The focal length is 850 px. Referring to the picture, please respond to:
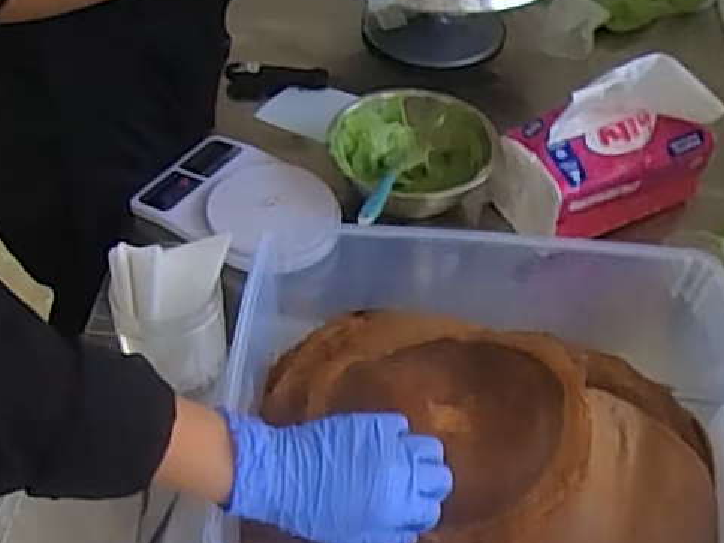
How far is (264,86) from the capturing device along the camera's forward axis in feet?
3.262

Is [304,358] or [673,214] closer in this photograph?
[304,358]

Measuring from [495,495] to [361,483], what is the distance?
9.5 centimetres

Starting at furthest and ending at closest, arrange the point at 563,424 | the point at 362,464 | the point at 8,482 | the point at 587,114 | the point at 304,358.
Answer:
the point at 587,114 → the point at 304,358 → the point at 563,424 → the point at 362,464 → the point at 8,482

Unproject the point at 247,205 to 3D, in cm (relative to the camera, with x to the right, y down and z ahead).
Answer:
(-11.1, -6.4, 82.4)

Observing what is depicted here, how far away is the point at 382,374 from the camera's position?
618 millimetres

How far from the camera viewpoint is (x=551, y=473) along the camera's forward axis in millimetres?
548

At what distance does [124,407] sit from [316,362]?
221mm

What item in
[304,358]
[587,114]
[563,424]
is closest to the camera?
[563,424]

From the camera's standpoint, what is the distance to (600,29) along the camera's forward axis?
42.88 inches

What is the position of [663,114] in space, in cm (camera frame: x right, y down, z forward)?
(28.5, -14.9, 83.0)

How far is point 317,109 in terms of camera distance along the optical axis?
1.012 metres

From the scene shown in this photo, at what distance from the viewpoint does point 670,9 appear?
1.149 m

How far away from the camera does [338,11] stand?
1.119 meters

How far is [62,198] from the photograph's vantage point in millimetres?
833

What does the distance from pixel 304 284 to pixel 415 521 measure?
0.357 meters

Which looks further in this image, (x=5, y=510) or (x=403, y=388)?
(x=5, y=510)

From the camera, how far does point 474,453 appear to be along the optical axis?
1.813ft

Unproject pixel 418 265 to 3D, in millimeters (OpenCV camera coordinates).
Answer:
(56, -6, 869)

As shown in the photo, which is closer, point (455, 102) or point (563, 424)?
point (563, 424)

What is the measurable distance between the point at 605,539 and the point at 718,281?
22.4 centimetres

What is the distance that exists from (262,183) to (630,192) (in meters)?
0.353

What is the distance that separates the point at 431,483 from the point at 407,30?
699mm
